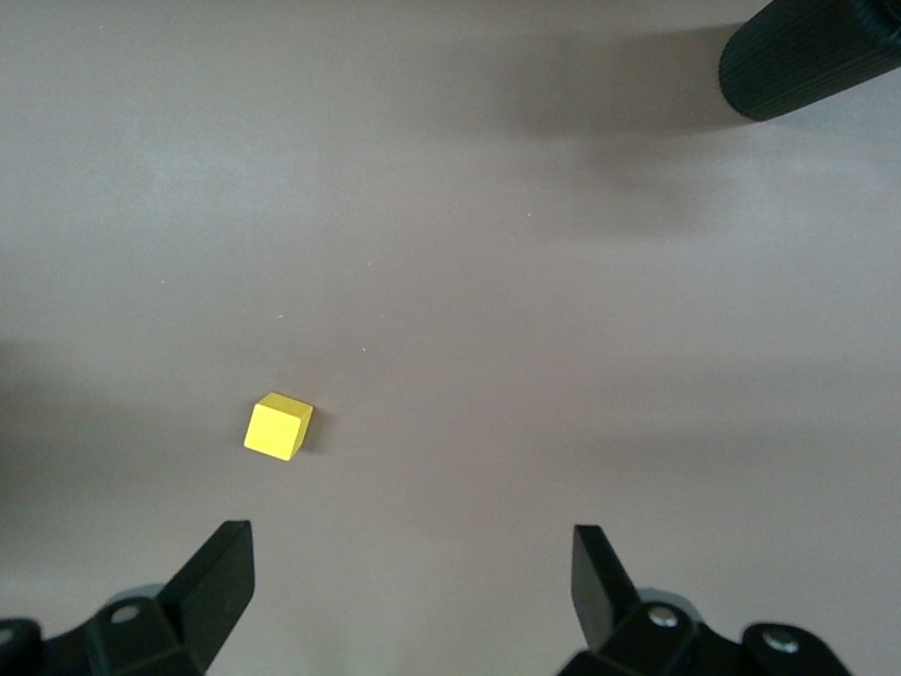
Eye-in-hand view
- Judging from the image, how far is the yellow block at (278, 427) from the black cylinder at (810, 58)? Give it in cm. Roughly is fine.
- 56 centimetres
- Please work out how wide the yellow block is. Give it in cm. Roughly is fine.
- 6 centimetres
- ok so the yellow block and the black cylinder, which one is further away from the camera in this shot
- the yellow block
